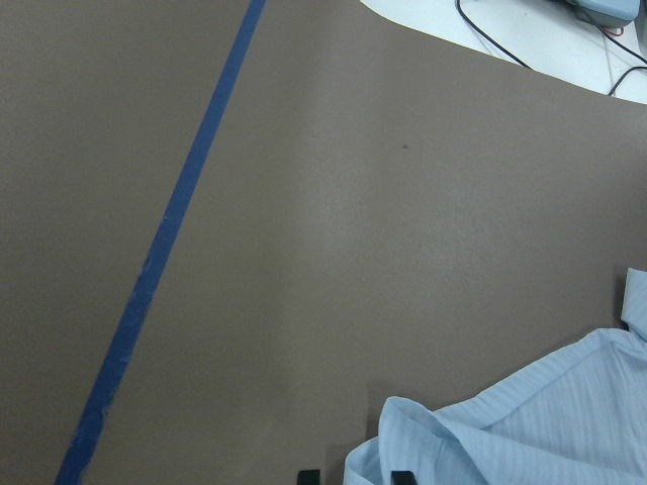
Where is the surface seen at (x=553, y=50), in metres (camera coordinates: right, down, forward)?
(0.282, -0.240, 0.576)

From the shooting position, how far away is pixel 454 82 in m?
0.35

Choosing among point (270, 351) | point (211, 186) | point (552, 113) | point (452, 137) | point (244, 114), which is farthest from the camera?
point (552, 113)

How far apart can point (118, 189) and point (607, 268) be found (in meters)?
0.30

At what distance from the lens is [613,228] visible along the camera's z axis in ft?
1.04

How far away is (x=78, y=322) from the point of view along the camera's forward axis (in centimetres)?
21.2

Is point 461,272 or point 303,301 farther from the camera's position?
point 461,272

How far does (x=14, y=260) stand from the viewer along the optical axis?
21.8cm

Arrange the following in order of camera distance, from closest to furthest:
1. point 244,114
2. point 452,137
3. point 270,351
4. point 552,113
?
point 270,351
point 244,114
point 452,137
point 552,113

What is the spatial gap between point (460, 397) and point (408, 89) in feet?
0.69

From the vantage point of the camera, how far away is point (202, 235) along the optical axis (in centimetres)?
24.5

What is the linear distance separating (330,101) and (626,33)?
55.2 cm

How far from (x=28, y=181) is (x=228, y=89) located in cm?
12.4

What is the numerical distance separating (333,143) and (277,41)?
0.09 m

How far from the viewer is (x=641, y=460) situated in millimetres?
247

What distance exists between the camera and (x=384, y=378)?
23.4 centimetres

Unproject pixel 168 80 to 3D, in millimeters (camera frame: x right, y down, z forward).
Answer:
(-94, -100, 285)

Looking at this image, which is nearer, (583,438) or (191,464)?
(191,464)

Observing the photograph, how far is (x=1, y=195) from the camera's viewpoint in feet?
0.75

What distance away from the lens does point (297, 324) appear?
236 mm

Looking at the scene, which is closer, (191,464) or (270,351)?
(191,464)

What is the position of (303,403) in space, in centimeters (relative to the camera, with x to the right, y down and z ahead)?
(-0.9, 7.4, 22.0)

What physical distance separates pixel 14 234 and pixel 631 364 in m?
0.34
